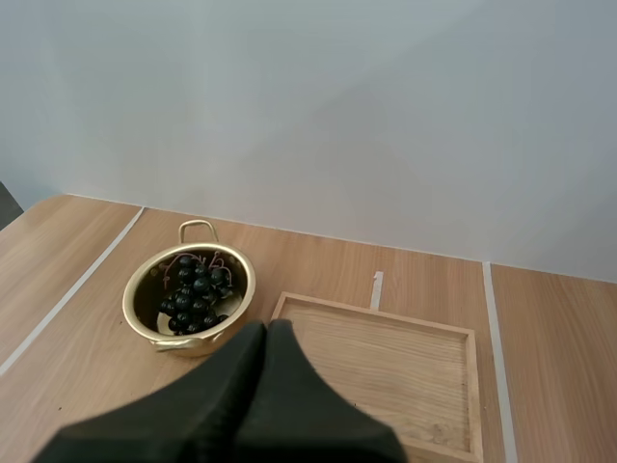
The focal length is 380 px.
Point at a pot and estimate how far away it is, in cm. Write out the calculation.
Pixel: (147, 288)
Endpoints: (147, 339), (237, 250)
Apparent size = sqrt((237 - 147)^2 + (339 - 250)^2) = 127 px
Physical size: about 16.2 cm
Distance from the camera = focal length * physical size / apparent size = 380 * 16.2 / 127 = 48.5 cm
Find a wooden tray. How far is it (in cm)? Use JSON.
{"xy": [408, 370], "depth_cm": 45.6}
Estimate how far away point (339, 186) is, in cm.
56.8
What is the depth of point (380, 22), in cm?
40.5
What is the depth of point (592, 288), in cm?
55.1
